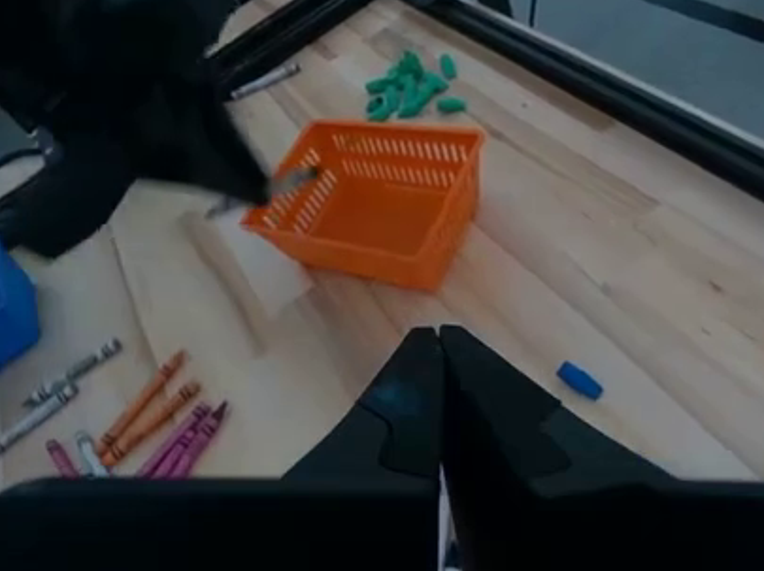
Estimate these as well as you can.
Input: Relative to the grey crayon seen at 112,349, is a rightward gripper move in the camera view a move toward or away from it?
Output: away from
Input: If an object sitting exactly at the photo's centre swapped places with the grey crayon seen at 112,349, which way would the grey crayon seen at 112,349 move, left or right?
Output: right
